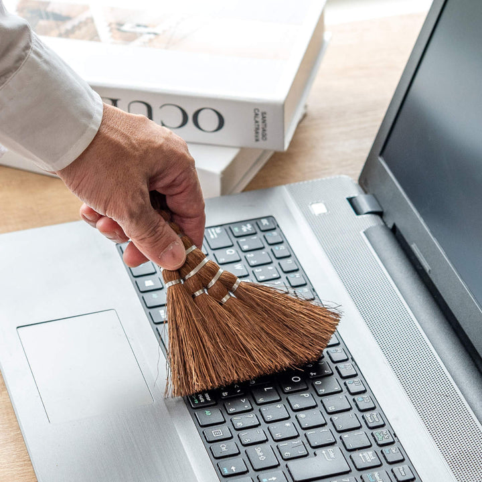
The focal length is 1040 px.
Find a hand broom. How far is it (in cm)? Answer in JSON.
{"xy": [233, 326], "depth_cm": 66.1}
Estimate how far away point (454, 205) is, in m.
0.688
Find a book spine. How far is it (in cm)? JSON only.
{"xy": [206, 116], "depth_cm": 78.2}
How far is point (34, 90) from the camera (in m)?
0.612
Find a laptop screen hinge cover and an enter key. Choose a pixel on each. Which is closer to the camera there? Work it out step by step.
Laptop screen hinge cover: pixel (365, 204), depth ≈ 77.9 cm
Enter key: pixel (319, 465), depth ≈ 61.3 cm
Comparison: 61.3 < 77.9
Closer to the camera: enter key
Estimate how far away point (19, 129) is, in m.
0.616
